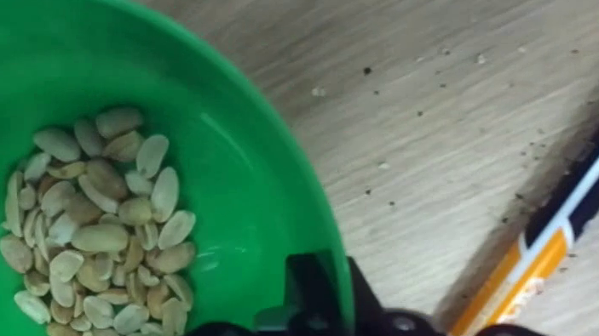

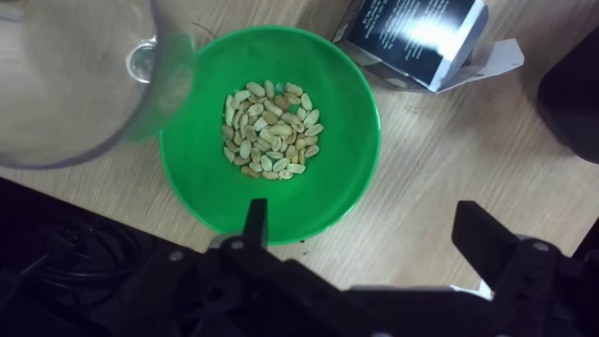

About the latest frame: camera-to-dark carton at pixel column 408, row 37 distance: 23.7 centimeters
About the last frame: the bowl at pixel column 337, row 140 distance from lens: 29.3 centimeters
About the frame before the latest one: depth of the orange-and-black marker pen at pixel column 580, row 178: 21.8 centimeters
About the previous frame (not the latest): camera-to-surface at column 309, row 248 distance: 17.1 centimeters
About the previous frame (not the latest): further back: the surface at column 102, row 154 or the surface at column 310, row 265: the surface at column 102, row 154
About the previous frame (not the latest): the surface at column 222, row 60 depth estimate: 13.5 centimeters
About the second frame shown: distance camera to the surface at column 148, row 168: 30.8 centimeters
